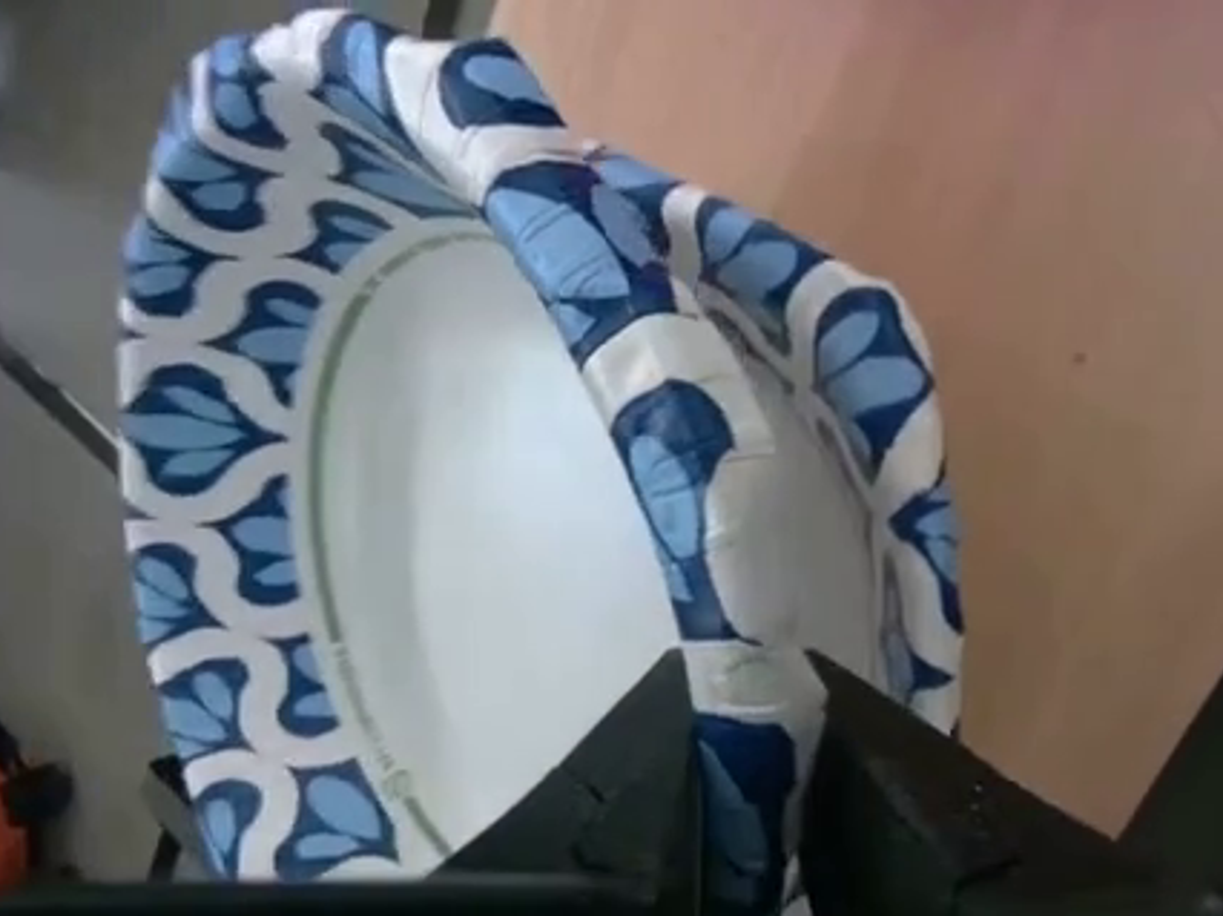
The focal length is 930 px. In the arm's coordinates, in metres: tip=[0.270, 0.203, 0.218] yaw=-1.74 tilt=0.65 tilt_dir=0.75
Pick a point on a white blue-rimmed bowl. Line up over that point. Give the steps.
White blue-rimmed bowl: pixel (495, 360)
Going straight down, the gripper lands at: (918, 637)
Gap right in the image ≈ -0.065 m
Gap up in the image ≈ 0.051 m
Image right, in the arm's axes = (cos(yaw), sin(yaw)) = (cos(-1.74), sin(-1.74)) = (-0.168, -0.986)
Image up, in the arm's axes = (-sin(yaw), cos(yaw)) = (0.986, -0.168)
Move = gap right × image right + gap up × image up = -0.065 × (-0.168, -0.986) + 0.051 × (0.986, -0.168) = (0.061, 0.056) m
New position = tip + move = (0.270, 0.203) + (0.061, 0.056) = (0.331, 0.259) m
Length of the move = √(0.061² + 0.056²) = 0.083 m
Lined up to begin with (within 0.02 m)? 0.083 ≥ 0.02, so no
